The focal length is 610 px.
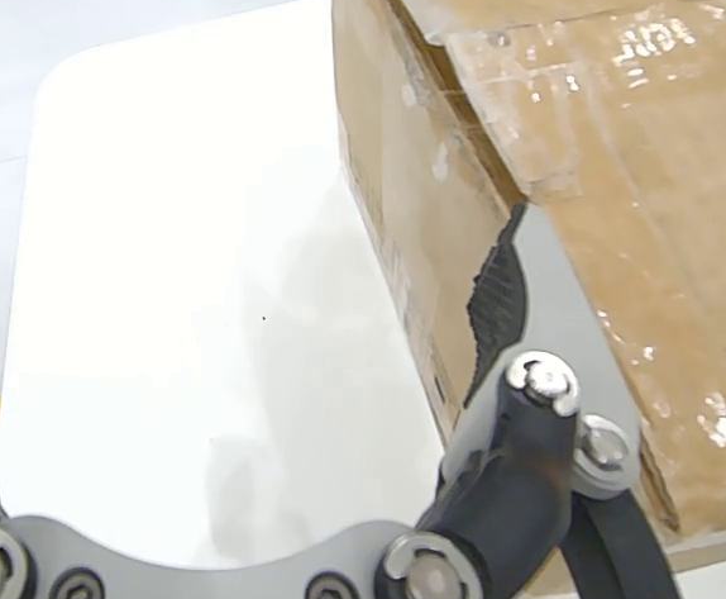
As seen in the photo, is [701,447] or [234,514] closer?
[701,447]

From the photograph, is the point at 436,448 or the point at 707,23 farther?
the point at 436,448

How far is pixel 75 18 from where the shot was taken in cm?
155.1

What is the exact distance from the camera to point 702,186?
0.174 meters

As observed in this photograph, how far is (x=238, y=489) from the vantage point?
0.940 ft

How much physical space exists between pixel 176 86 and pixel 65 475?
10.65 inches

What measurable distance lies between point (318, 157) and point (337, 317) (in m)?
0.110

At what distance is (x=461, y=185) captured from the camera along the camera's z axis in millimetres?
181

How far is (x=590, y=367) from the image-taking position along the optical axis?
0.102m

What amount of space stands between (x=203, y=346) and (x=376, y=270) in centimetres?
10.1

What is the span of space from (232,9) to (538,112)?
5.220 feet

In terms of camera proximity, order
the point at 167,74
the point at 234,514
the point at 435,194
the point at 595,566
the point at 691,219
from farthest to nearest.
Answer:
the point at 167,74
the point at 234,514
the point at 435,194
the point at 691,219
the point at 595,566

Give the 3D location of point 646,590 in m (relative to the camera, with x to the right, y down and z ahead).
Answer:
(0.033, 0.034, 0.087)

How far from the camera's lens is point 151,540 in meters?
0.274

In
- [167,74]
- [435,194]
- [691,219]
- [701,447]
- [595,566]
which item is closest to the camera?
[595,566]

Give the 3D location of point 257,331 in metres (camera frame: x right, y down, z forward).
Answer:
(-0.054, 0.017, 0.323)

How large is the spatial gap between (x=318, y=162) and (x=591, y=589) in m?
0.313

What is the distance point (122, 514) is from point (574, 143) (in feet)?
0.786

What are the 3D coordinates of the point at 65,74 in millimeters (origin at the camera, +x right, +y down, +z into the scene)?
(-228, -172, 419)

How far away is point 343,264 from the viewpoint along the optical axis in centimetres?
34.3

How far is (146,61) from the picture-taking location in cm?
42.4

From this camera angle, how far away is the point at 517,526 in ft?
0.256
